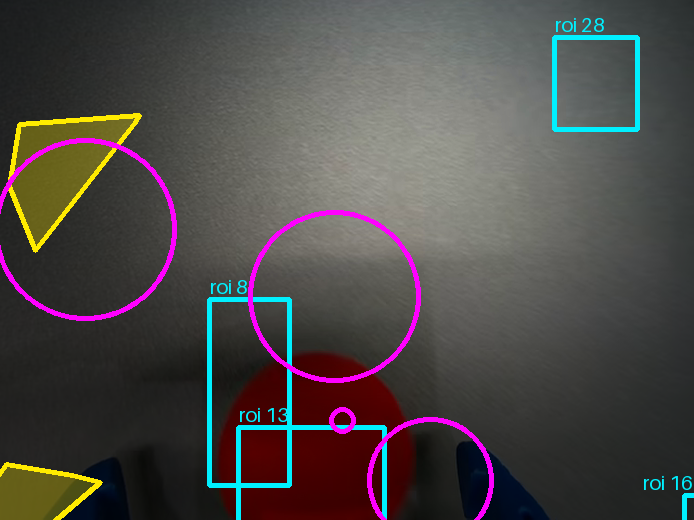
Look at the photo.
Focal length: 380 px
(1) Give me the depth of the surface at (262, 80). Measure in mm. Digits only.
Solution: 130
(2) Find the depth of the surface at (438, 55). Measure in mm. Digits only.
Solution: 139
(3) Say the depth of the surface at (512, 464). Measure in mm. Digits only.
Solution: 107
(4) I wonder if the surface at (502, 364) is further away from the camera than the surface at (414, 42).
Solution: No
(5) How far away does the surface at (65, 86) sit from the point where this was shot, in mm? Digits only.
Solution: 123
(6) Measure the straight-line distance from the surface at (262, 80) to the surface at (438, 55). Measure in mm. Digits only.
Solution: 65
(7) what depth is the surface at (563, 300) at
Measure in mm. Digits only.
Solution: 120
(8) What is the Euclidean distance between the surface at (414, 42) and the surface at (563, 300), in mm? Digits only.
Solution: 105
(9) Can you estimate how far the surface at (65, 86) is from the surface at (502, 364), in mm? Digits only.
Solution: 165
